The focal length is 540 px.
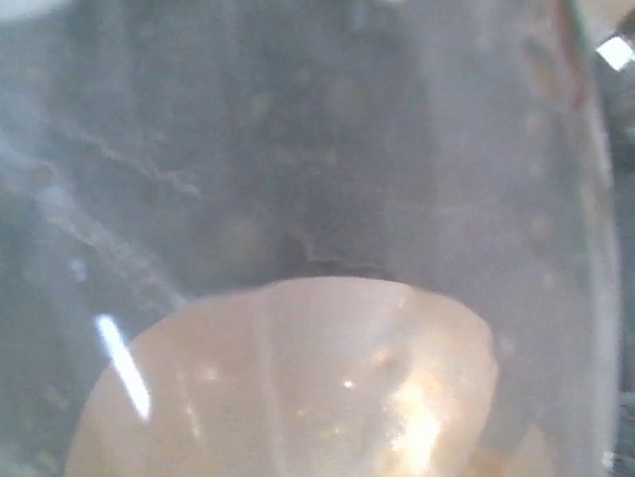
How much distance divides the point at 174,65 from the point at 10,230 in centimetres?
5.9

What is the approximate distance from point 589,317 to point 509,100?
0.214 ft

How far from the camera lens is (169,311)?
0.14m

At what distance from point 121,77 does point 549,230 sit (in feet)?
0.38

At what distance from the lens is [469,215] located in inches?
5.50

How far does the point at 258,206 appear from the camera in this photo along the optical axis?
0.14 metres

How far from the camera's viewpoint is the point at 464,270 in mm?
143

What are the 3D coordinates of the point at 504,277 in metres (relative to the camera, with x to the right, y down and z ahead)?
(0.051, 0.011, 0.144)

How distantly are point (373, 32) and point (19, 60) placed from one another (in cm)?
8.2

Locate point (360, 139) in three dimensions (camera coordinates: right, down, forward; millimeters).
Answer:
(11, -25, 134)

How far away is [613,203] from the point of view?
14.1cm

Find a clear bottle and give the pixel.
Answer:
(302, 243)

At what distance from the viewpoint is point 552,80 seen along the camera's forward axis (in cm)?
13.3

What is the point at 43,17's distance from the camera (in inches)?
4.90

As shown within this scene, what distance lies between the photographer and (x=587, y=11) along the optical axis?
129 mm
